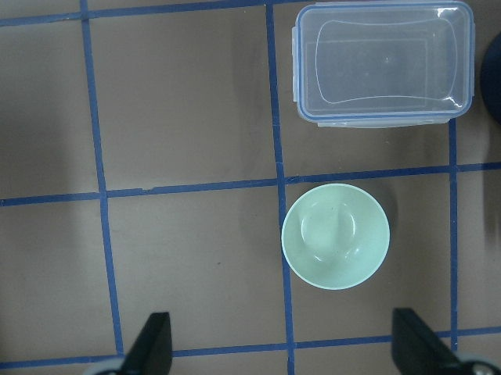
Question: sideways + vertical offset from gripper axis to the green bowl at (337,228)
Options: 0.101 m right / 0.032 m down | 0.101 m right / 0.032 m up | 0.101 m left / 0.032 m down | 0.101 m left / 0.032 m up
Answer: 0.101 m right / 0.032 m down

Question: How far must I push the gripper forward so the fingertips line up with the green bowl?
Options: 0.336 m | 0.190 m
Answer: 0.336 m

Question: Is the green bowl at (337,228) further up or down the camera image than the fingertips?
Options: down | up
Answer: up

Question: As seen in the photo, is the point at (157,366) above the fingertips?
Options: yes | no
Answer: no

